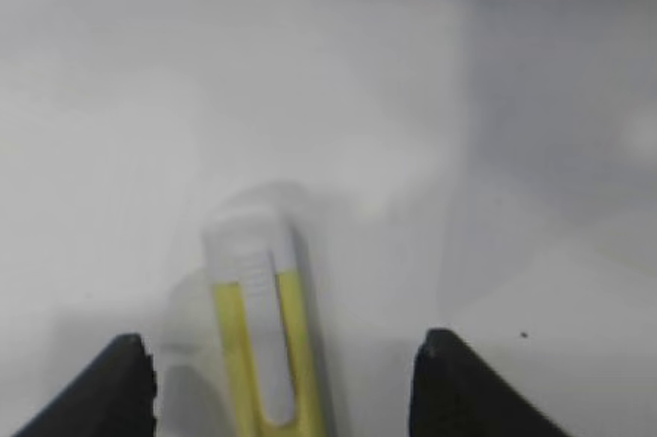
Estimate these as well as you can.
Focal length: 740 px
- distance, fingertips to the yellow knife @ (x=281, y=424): 15 mm
